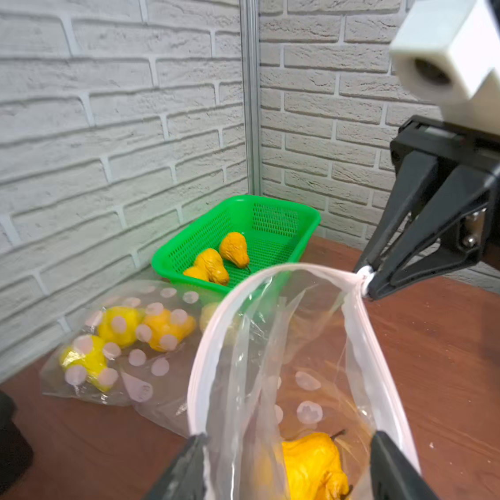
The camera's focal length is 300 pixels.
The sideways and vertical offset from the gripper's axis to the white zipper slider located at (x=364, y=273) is 4 cm to the right and 1 cm up.
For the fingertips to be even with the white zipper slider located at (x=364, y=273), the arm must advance 9 cm.
